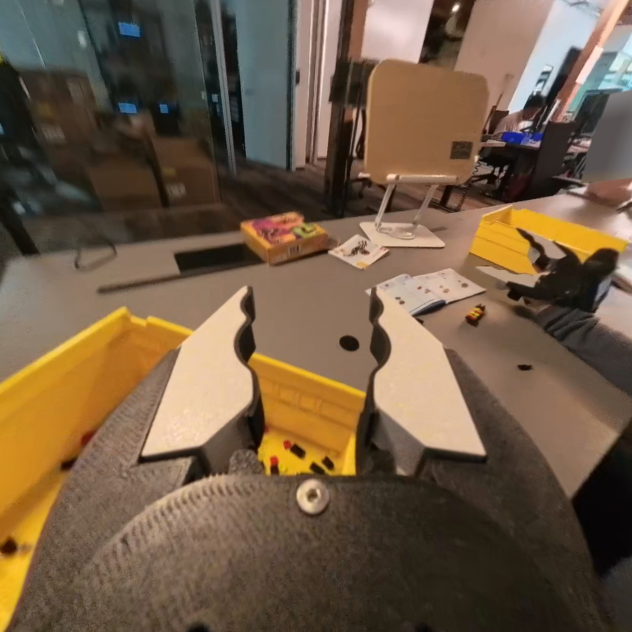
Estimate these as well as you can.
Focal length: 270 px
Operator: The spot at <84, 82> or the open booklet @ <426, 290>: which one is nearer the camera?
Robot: the open booklet @ <426, 290>
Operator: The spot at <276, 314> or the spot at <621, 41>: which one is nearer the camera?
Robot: the spot at <276, 314>
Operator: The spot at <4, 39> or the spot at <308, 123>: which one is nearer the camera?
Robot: the spot at <4, 39>
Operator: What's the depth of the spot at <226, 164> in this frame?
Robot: around 411 cm
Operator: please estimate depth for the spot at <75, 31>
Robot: around 294 cm
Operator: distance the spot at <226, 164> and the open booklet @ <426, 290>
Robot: around 454 cm
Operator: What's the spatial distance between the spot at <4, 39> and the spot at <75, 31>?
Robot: around 71 cm
